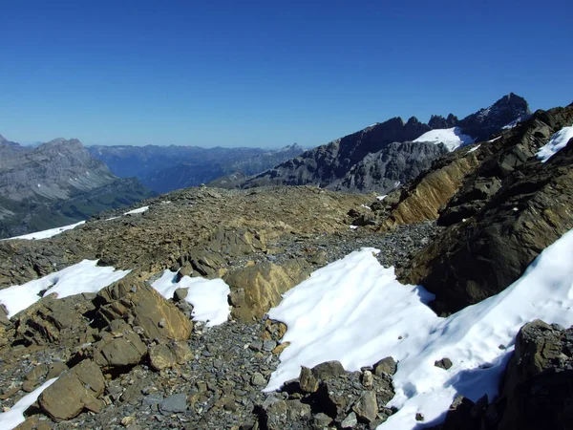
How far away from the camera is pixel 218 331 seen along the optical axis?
15.6 metres

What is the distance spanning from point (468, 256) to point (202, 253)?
42.2ft

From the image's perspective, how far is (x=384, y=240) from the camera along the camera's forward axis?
70.9ft

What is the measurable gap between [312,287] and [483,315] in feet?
25.5

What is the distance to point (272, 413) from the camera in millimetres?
10742

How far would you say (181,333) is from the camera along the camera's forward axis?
15484 mm

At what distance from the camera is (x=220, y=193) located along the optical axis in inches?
1590

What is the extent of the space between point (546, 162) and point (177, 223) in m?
24.5

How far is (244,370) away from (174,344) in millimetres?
2989

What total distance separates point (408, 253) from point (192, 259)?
11.2m

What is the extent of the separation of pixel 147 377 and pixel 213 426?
3.52 metres

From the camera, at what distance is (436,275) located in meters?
15.0

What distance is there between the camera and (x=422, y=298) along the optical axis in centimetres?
1486

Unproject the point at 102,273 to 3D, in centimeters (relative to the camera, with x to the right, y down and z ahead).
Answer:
(-1155, 369, 2350)

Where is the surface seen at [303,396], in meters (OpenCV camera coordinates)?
(0.52, 5.63, 11.63)

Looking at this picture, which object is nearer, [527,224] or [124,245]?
[527,224]

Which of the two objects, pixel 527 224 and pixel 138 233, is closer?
pixel 527 224

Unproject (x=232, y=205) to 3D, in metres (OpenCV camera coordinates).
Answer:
(-4.89, -0.82, 33.88)

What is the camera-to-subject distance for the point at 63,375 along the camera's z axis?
12.9m

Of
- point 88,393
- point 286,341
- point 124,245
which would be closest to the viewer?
point 88,393

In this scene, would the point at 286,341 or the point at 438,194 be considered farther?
the point at 438,194

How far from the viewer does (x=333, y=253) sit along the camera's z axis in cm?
2064

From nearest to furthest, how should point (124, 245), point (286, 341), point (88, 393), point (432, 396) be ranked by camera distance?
point (432, 396) < point (88, 393) < point (286, 341) < point (124, 245)
